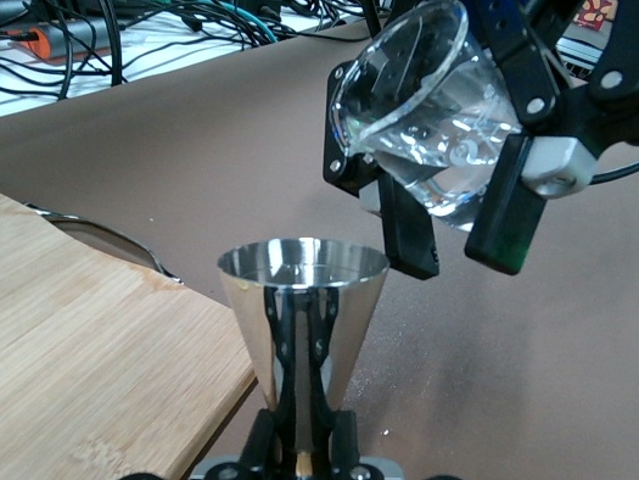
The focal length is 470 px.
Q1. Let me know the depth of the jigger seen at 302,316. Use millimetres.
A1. about 107 millimetres

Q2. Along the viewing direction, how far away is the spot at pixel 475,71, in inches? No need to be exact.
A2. about 6 inches

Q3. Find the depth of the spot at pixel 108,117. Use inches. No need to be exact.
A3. about 17 inches

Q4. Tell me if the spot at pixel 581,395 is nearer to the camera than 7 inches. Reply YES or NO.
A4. NO

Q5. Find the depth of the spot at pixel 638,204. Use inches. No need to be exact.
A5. about 21 inches

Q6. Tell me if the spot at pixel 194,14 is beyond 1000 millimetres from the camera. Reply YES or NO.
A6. NO

